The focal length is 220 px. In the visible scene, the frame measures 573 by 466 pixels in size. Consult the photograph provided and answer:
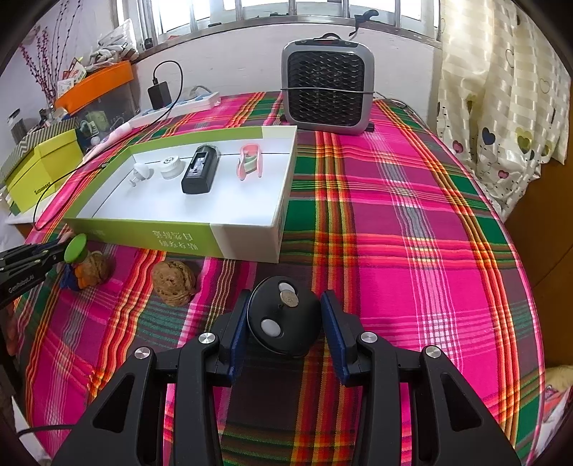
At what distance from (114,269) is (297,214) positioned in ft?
0.541

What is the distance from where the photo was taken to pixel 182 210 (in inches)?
7.25

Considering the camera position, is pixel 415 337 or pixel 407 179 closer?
pixel 415 337

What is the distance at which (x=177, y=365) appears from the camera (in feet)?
0.215

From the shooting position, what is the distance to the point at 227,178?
0.208 meters

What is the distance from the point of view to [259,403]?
0.091m

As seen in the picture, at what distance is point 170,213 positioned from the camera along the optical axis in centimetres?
18.3

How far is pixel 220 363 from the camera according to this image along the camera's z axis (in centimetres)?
7.0

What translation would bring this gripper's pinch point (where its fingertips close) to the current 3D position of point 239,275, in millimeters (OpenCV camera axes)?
(-31, -13, 12)

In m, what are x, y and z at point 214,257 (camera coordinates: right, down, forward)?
(-0.049, 0.012, 0.148)

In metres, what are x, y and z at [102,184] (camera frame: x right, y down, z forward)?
(-0.230, -0.070, 0.201)

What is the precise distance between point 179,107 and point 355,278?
1.625ft

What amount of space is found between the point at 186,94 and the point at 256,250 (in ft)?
1.599

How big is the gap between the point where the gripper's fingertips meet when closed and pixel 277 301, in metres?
0.024

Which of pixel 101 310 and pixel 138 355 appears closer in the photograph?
pixel 138 355

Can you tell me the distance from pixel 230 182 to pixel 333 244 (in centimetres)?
11.7

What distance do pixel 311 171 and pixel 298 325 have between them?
154 millimetres

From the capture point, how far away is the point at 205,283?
0.456ft

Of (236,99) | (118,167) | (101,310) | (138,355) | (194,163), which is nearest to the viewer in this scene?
(138,355)

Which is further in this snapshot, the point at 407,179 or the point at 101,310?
the point at 407,179

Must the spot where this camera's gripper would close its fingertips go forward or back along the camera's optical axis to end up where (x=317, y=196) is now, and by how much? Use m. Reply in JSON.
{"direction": "forward", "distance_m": 0.056}

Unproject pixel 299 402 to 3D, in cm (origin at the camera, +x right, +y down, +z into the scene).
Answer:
(0.7, 8.3, 9.1)

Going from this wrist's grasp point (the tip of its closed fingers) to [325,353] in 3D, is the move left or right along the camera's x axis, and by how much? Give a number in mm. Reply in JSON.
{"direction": "right", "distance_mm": 21}

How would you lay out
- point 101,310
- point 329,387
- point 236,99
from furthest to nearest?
point 236,99, point 101,310, point 329,387

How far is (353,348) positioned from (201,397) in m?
0.055

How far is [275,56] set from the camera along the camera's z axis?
1.406ft

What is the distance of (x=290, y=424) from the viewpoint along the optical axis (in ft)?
0.271
